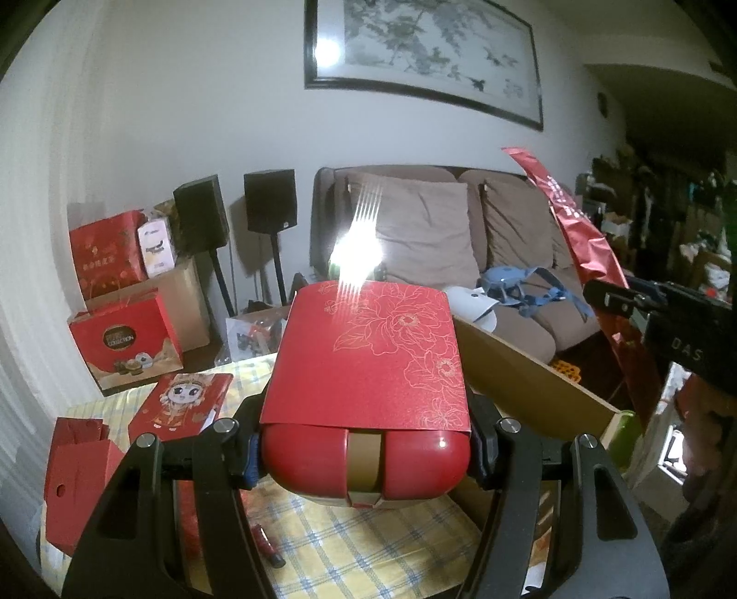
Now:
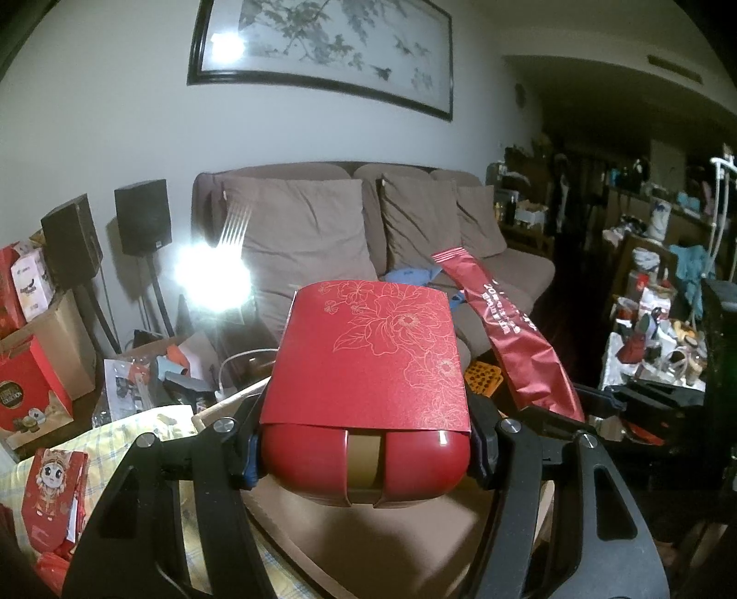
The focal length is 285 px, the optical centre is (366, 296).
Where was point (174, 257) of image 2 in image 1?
[296, 238]
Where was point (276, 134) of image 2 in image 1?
[389, 138]
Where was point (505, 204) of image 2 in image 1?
[592, 215]
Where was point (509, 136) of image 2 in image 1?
[595, 147]
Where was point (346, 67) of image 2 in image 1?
[446, 78]
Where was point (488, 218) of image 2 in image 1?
hidden
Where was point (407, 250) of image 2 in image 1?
[505, 250]
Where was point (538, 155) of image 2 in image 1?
[624, 166]
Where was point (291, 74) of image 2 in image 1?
[398, 83]
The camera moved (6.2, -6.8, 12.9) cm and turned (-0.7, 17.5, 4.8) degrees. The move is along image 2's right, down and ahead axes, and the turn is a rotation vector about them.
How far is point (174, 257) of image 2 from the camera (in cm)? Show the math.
In image 1: (296, 238)
Lens distortion: too large to triangulate
Depth ≈ 90.4 cm
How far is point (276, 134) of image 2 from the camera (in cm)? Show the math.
In image 1: (389, 138)
Lens distortion: too large to triangulate
Depth ≈ 100.0 cm
